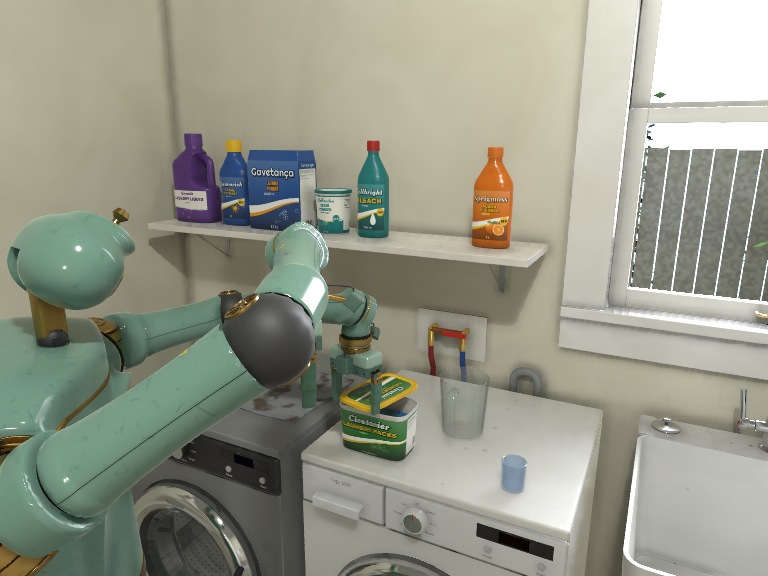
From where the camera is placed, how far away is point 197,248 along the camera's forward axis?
208.7 cm

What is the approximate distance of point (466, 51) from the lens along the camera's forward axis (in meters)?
1.481

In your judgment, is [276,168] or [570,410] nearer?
[570,410]

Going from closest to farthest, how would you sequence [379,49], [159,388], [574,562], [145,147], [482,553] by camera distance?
[159,388] < [482,553] < [574,562] < [379,49] < [145,147]

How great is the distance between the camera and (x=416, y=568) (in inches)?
46.46

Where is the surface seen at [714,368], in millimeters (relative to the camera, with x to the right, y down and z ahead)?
(811, 198, 1364)

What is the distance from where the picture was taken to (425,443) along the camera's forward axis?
4.335ft

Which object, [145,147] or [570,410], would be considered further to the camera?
[145,147]

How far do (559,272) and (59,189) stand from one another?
1468 millimetres

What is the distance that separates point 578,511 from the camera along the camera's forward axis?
1134 mm

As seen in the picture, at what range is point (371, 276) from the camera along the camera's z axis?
1.770 m

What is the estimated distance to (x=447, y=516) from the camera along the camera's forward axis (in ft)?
3.716

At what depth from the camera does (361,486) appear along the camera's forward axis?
3.997ft

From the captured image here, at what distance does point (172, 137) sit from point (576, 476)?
171.1 centimetres

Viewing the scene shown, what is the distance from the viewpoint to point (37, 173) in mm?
1590

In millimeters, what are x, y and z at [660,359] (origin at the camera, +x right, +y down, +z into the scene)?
(704, 182, 1416)

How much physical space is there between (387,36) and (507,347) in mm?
951

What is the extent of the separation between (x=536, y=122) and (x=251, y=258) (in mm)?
1070

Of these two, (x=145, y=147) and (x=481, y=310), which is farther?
(x=145, y=147)

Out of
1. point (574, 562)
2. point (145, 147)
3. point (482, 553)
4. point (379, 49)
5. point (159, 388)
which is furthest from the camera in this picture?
point (145, 147)

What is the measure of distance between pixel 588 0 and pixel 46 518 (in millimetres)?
1451

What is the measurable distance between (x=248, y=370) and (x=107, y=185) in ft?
5.066

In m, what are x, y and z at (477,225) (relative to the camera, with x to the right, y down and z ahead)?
(0.239, -0.160, 1.420)
